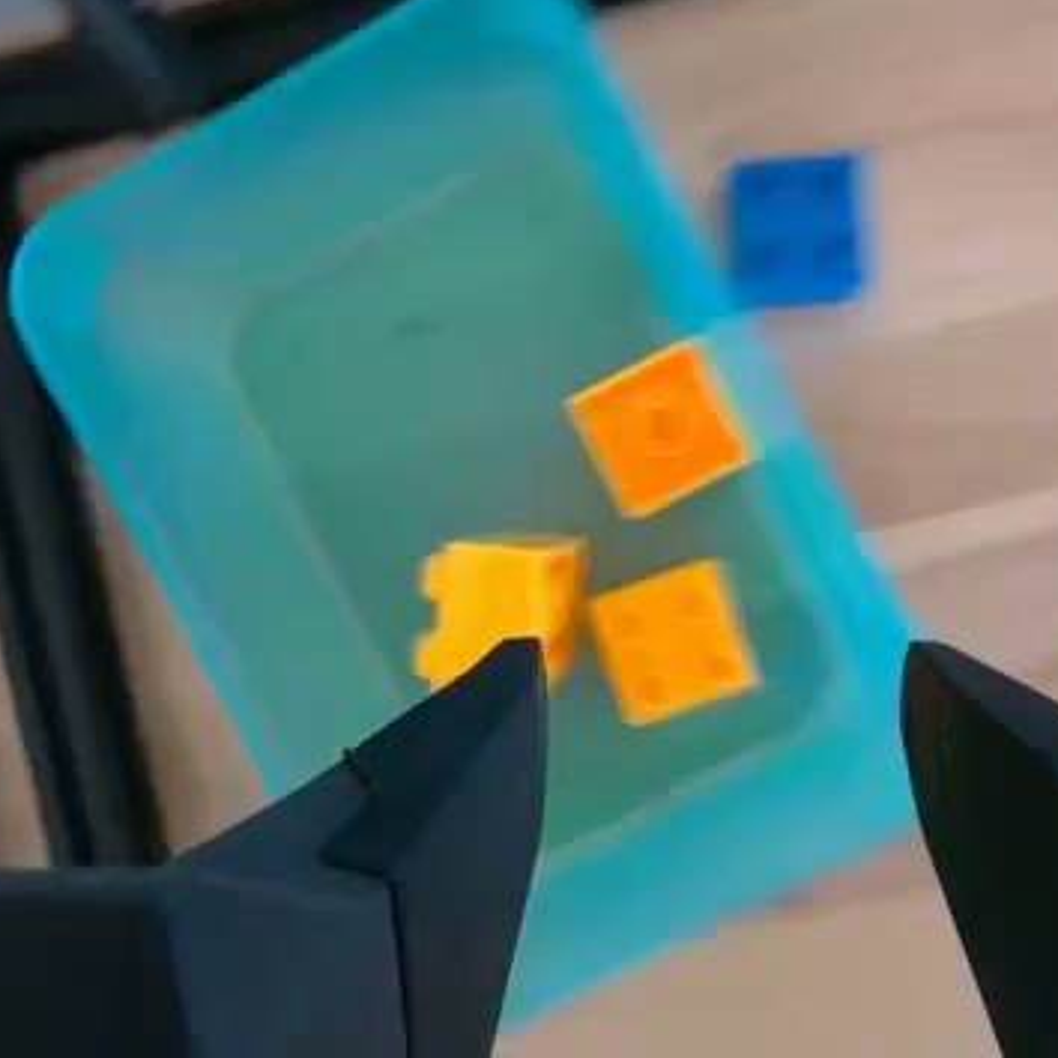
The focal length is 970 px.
### Depth of the blue block from the viewer? Use inches. No need to be exact. Digits only.
9

### Tell me if the blue block is wider than 2 inches.
no

### How long would a straight line from the blue block at (796, 228) to the green bin at (234, 372) be? Use inches. No need to be exact. Digits only.
6

